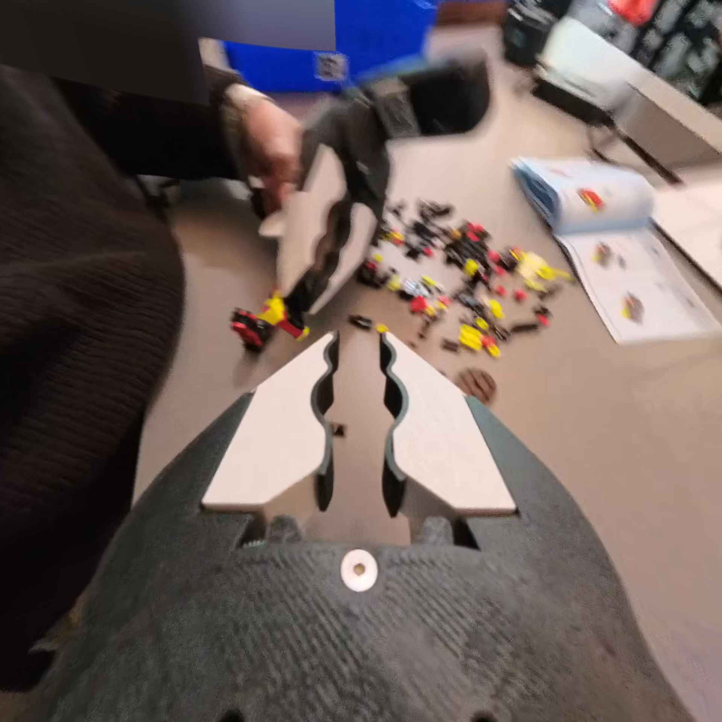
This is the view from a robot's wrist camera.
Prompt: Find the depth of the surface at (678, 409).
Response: 231 mm

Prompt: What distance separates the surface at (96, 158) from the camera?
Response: 250 mm

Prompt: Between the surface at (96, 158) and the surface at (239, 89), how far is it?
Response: 132 mm

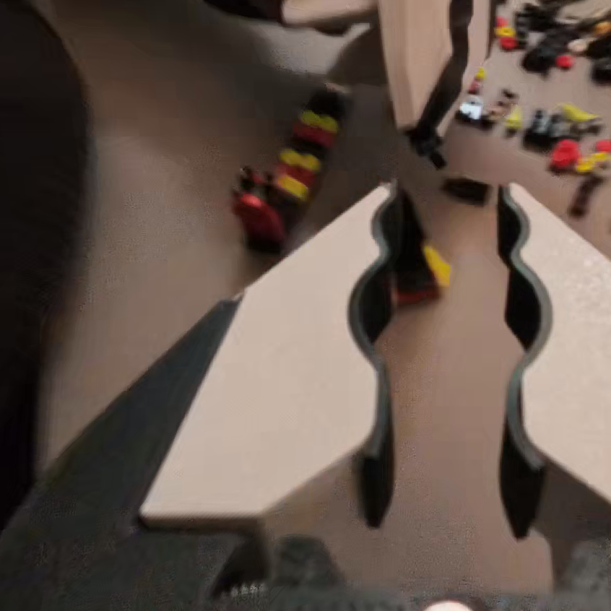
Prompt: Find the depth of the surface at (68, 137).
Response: 252 mm

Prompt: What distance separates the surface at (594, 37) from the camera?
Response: 294 mm

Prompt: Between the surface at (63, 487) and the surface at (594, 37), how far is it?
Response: 340 mm

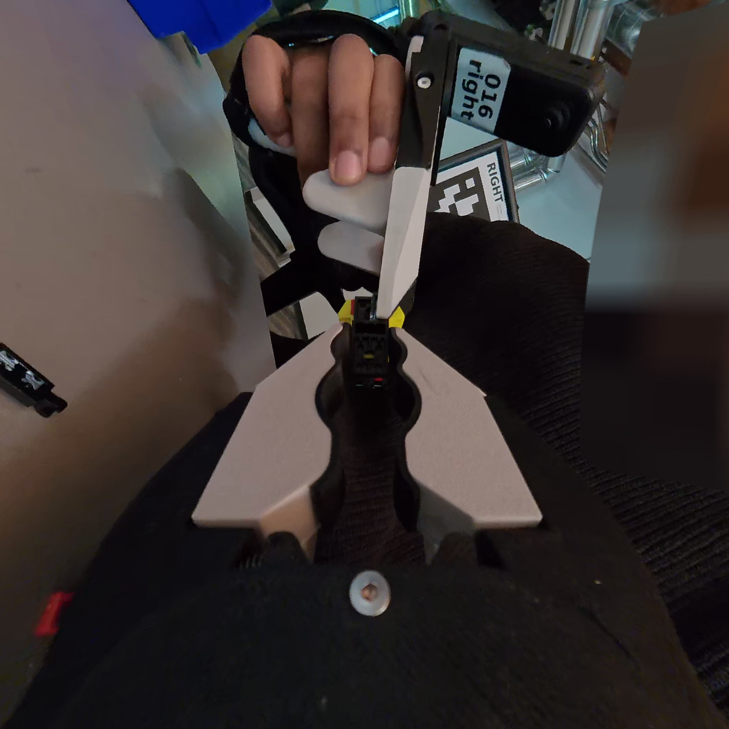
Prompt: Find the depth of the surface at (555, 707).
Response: 40 mm

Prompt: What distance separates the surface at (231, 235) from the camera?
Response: 295 mm

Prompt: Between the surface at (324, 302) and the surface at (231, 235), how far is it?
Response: 2858 mm

